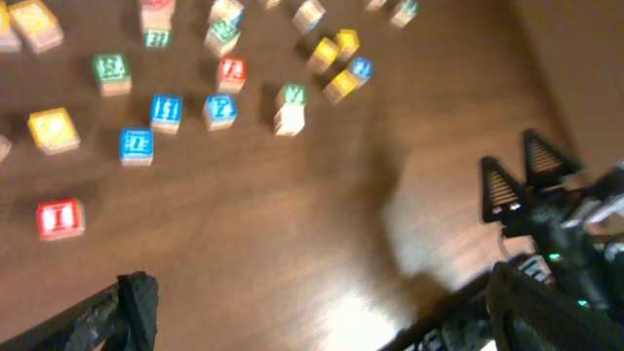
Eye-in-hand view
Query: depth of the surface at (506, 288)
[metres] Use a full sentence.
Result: The surface at (506, 288) has a depth from the camera of 0.081 m.
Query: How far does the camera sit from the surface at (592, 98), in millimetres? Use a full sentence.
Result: The distance between the lens and the surface at (592, 98) is 801 mm.
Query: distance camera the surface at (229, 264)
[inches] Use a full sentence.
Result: Measured from the camera, the surface at (229, 264) is 15.2 in away.
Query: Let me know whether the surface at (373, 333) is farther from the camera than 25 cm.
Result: Yes
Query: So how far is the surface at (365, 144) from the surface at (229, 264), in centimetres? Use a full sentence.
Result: Going straight from the surface at (365, 144) to the surface at (229, 264) covers 28.0 cm.
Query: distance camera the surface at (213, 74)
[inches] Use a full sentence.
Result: The z-distance from the camera to the surface at (213, 74) is 17.1 in.
